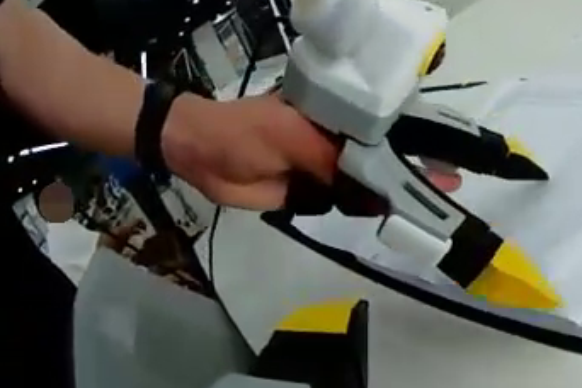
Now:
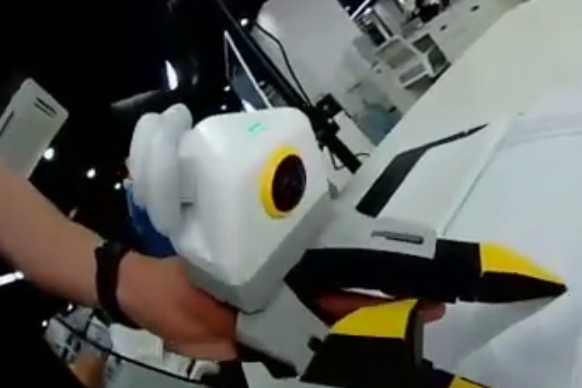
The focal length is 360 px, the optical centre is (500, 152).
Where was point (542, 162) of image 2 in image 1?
[541, 119]
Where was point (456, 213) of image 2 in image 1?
hidden
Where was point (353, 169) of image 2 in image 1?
hidden
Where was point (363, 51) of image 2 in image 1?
out of view
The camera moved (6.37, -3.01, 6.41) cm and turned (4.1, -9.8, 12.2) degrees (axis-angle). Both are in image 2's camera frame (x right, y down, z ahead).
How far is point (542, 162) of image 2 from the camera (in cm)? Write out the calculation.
Match in image 1: (541, 119)
Lens distortion: small
With the camera's turn undone = (541, 119) rotated by (-4.1, 9.8, -12.2) degrees = (599, 129)
Disparity in x = 599 − 542 = 57 px
Pixels from centre = 599 − 500 = 99 px
Depth = (focal length × move right − pixels from centre × move ahead) / disparity = (360 × 6.37 − 99 × 6.41) / 57 = (2293.2 − 634.59) / 57 = 1658.61 / 57 = 29.1 cm
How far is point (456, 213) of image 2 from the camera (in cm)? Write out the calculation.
Match in image 1: hidden, so can't triangulate
Estimated depth ≈ 30.7 cm
